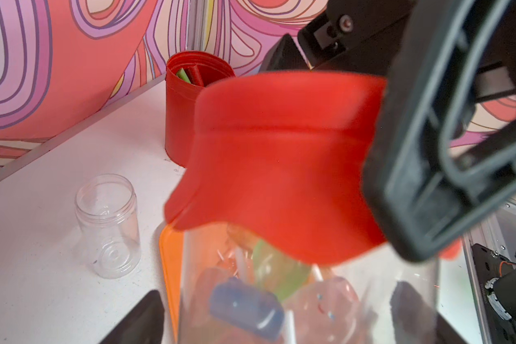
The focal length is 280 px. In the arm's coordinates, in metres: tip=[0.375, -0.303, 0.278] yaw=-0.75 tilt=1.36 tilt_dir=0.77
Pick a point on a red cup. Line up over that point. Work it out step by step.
Red cup: at (205, 68)
Spot straight below the gripper: (267, 305)
Error right in the image ≈ -0.079 m
Error up in the image ≈ 0.402 m
Image right, in the arm's axes = (cos(yaw), sin(yaw)) = (cos(-0.75), sin(-0.75)) = (0.732, -0.682)
Image up, in the arm's axes = (-sin(yaw), cos(yaw)) = (0.682, 0.732)
Move = error right × image right + error up × image up = -0.079 × (0.732, -0.682) + 0.402 × (0.682, 0.732) = (0.216, 0.348) m
New position = tip + move = (0.375, -0.303) + (0.216, 0.348) = (0.591, 0.045) m
Length of the move = √(0.216² + 0.348²) = 0.410 m
Lined up to begin with (within 0.02 m)? 0.410 ≥ 0.02, so no
